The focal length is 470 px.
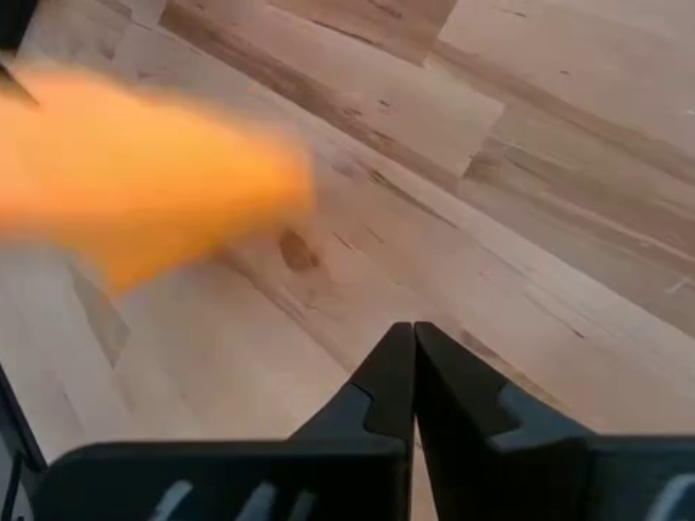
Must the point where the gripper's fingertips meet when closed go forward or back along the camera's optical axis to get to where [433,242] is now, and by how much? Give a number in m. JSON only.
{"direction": "forward", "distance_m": 0.094}

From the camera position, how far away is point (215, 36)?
0.308 metres

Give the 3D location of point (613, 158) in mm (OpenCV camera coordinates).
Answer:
(98, -38, 166)

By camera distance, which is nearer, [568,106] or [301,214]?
[568,106]

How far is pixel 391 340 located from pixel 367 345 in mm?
123

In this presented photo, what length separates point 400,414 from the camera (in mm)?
63

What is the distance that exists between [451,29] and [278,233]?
5.16 inches

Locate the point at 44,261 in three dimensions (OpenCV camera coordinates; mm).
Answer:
(-250, 1, 396)

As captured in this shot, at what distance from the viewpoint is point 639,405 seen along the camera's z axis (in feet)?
0.498

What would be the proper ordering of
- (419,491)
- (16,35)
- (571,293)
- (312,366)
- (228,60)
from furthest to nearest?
(16,35)
(228,60)
(312,366)
(419,491)
(571,293)

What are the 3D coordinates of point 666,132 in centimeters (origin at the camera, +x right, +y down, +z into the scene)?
(11.2, -4.5, 15.8)

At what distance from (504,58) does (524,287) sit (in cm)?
9.8

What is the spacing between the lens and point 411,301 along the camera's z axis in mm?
204

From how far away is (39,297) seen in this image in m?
0.391

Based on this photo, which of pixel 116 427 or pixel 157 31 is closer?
pixel 116 427

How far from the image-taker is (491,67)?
198 mm

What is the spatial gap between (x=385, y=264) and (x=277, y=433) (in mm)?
103

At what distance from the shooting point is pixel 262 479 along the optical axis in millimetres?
35

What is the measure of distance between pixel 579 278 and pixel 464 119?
0.084m

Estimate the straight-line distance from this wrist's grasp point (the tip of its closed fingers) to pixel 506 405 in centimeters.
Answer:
4.5

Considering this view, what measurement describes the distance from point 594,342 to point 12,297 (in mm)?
458

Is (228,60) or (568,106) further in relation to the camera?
(228,60)

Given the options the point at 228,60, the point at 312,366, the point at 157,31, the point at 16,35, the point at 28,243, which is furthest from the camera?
the point at 16,35

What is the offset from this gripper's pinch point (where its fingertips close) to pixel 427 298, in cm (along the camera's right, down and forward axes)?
(1.9, -0.3, 9.2)

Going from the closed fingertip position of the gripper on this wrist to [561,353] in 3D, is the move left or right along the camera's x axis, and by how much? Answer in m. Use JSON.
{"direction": "right", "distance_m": 0.063}

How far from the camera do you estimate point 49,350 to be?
1.217ft

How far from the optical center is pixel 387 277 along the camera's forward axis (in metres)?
0.213
